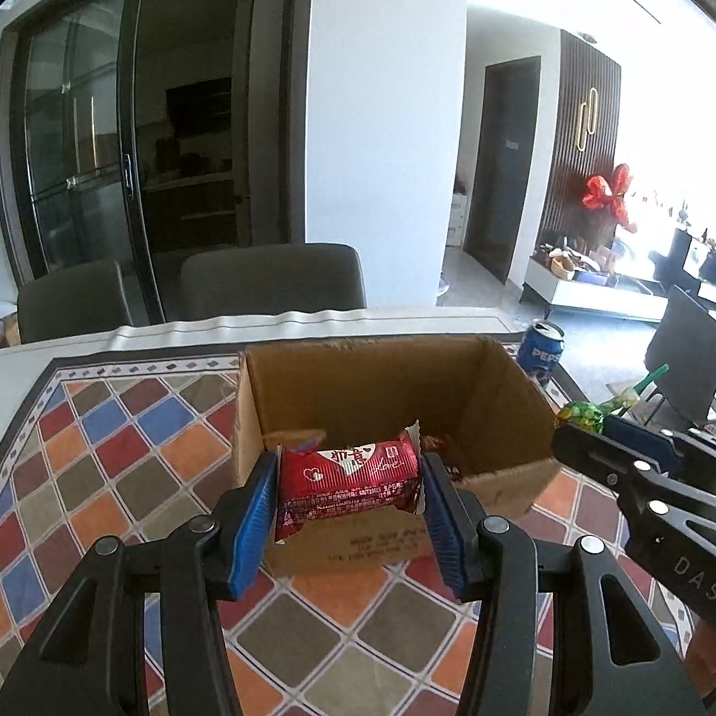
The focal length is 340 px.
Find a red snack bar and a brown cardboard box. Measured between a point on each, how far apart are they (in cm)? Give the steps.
Red snack bar: at (329, 483), depth ≈ 10.2 cm
Brown cardboard box: at (362, 391), depth ≈ 31.7 cm
Difference in the image plane ≈ 2.7 cm
Depth difference = 31.7 − 10.2 = 21.5 cm
Straight-line distance = √(difference in the image plane² + depth difference²) = √(2.7² + 21.5²) = 21.7 cm
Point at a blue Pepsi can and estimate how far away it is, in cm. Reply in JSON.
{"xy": [540, 351], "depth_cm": 40.5}
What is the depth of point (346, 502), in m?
0.103
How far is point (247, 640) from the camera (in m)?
0.212
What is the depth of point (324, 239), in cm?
126.7
